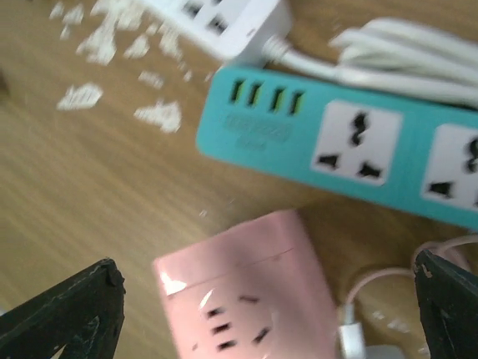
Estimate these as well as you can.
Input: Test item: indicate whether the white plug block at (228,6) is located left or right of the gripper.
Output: left
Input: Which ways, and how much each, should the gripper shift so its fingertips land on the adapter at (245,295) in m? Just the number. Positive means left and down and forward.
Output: 0.009, 0.028, 0.018
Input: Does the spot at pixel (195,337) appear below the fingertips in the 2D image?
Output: yes
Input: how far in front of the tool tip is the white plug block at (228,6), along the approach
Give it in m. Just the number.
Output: 0.120
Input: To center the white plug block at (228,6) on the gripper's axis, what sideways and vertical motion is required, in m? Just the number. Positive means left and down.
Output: 0.021, -0.071
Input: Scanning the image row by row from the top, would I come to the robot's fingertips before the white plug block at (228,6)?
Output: no
